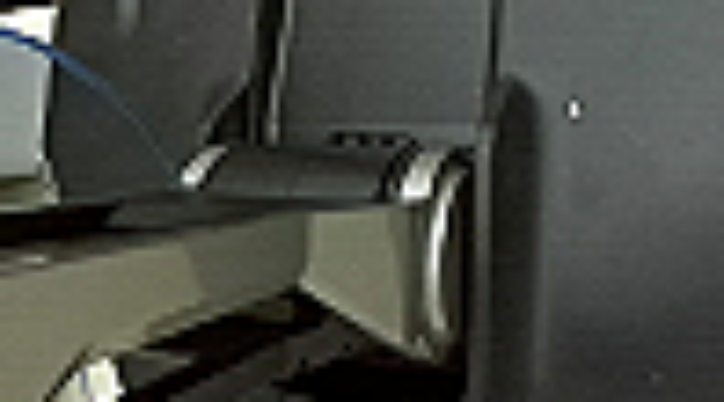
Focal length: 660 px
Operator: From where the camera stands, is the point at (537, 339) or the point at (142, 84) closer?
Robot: point at (537, 339)
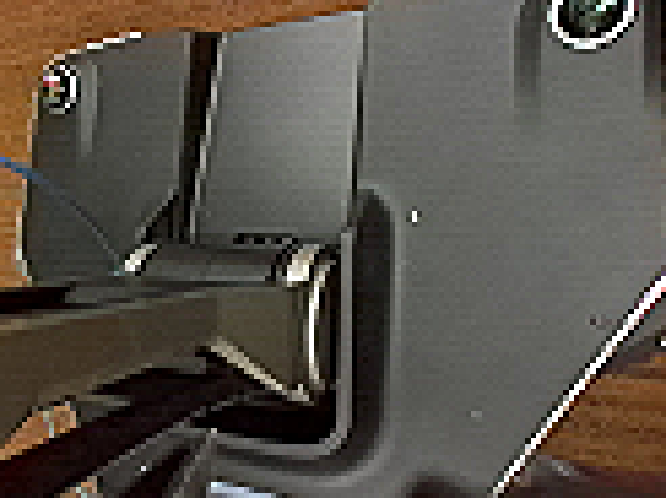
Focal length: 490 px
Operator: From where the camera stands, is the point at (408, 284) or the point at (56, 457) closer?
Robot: point at (56, 457)
